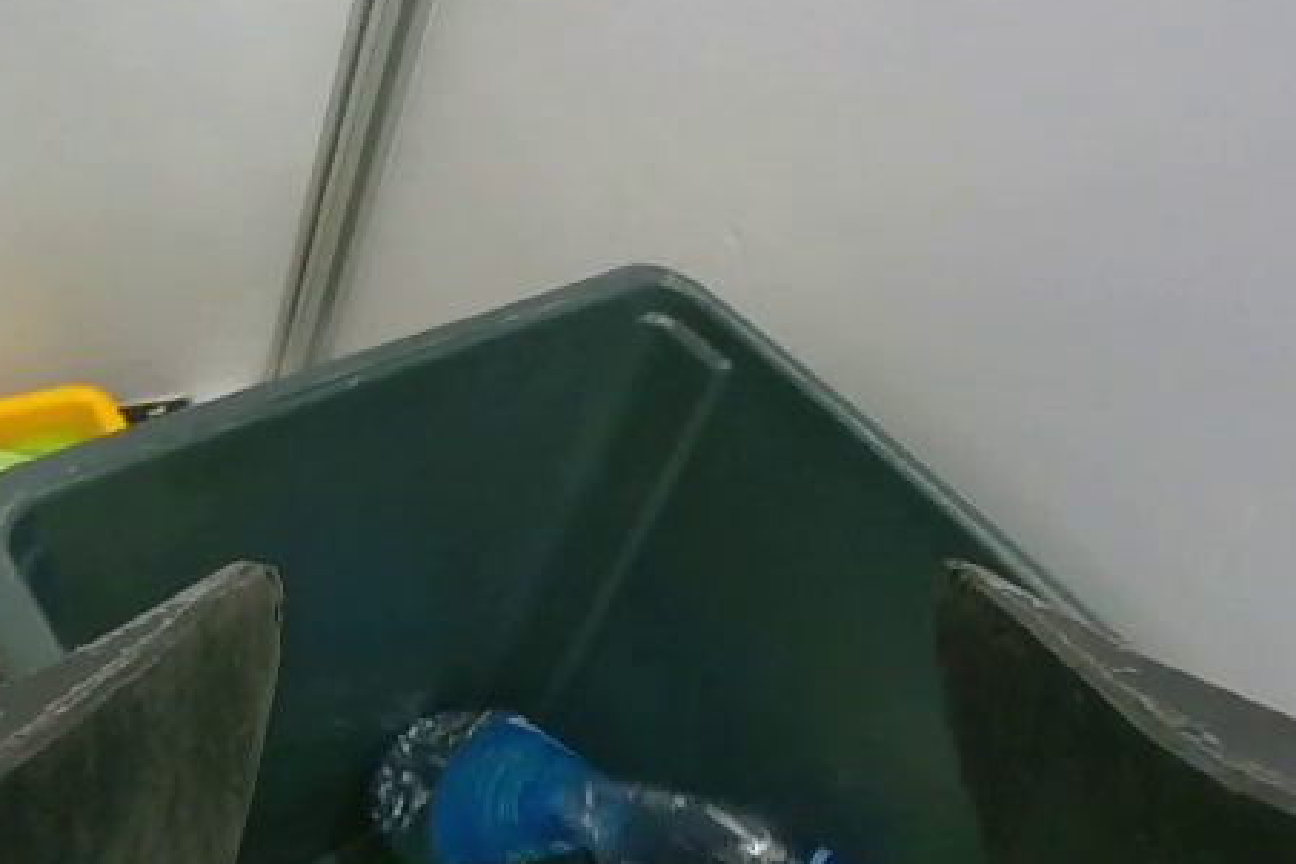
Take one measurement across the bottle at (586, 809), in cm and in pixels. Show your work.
Actual size ≈ 17.8 cm
Edges: (375, 777), (788, 841)
Size in pixels = √((788 - 375)² + (841 - 777)²) = 418 px
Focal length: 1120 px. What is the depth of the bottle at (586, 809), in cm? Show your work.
Distance from the camera = focal length × actual size / size in pixels = 1120 × 17.8 / 418 = 47.7 cm
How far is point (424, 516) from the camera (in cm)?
39.2
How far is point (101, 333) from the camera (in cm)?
66.2
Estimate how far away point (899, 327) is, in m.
0.428
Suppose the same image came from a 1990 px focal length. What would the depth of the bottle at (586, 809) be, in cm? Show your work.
Distance from the camera = focal length × actual size / size in pixels = 1990 × 17.8 / 418 = 84.7 cm
